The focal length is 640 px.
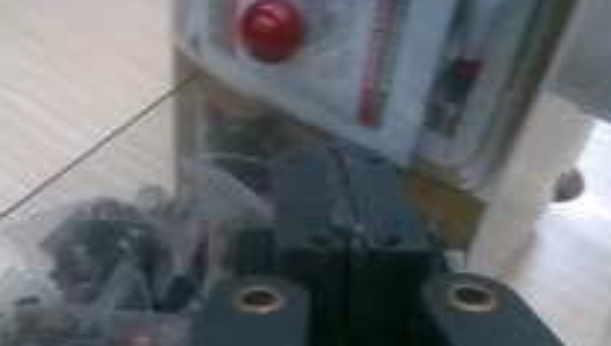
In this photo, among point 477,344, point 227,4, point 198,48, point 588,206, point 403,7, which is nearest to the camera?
point 477,344

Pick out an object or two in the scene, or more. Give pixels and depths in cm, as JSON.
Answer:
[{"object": "red knob", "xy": [271, 27], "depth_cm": 16.2}, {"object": "sachets", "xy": [86, 288], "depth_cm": 20.1}]

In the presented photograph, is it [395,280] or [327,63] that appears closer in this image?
[395,280]

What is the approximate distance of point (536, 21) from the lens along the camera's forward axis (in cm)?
15.1

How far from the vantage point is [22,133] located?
1.105 ft

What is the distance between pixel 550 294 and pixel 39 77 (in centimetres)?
30.7

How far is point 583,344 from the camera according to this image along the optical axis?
27.7 centimetres

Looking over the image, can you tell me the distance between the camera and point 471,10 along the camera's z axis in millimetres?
149

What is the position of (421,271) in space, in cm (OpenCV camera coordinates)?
(1.5, 1.2, 8.3)

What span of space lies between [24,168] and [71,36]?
139 millimetres

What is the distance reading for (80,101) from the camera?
1.198 feet

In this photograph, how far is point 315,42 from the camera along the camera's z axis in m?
0.169

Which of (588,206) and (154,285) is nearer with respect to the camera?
(154,285)

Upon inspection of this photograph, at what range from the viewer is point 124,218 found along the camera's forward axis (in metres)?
0.213

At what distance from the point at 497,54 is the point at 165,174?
0.130 m

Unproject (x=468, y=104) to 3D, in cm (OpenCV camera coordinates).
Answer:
(4.2, -1.8, 16.9)

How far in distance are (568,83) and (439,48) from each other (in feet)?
0.142

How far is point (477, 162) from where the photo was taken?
18.0cm
